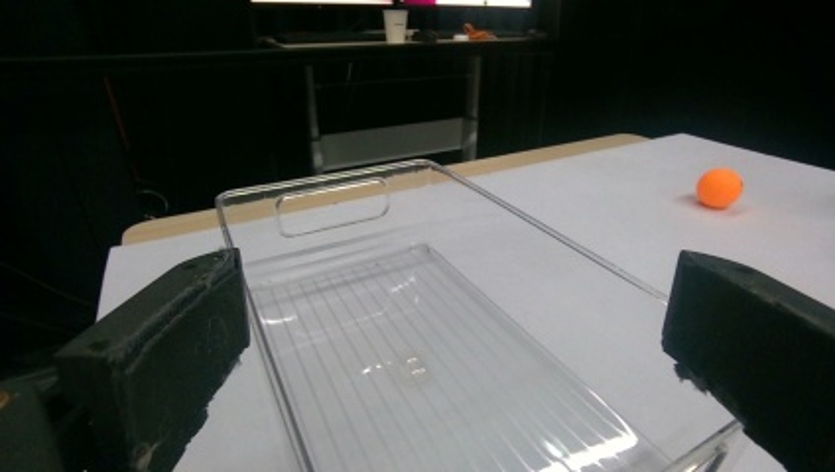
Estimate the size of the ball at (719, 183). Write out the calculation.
Physical size ≈ 4.4 cm
Edge pixels: (719, 168), (719, 209)
Size in pixels = 209 - 168 = 41 px
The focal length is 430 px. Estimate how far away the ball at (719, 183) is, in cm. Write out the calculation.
Distance from the camera = focal length × physical size / size in pixels = 430 × 4.4 / 41 = 46.1 cm
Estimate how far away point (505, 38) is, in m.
1.419
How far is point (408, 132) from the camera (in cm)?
203.4
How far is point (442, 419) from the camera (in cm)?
22.0
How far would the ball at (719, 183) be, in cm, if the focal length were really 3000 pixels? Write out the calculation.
Distance from the camera = focal length × physical size / size in pixels = 3000 × 4.4 / 41 = 322.0 cm
